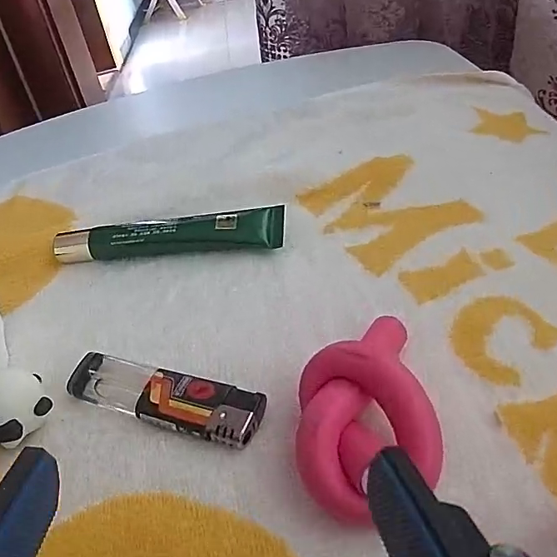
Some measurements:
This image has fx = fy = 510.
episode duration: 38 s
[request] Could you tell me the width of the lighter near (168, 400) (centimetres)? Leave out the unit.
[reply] 2.3
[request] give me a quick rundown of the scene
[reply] A white cloth with yellow lettering and shapes covers a light table, with a green tube, a lighter, a pink knotted item and part of a small white and black figure on it. Dark gripper fingers show at the bottom edge. Behind the table there's a shiny floor, some brown wood and patterned fabric.
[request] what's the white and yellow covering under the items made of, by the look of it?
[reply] Soft fabric, like towel or fleece
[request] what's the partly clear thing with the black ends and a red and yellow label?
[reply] It's a lighter.
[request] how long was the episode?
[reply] 38 s
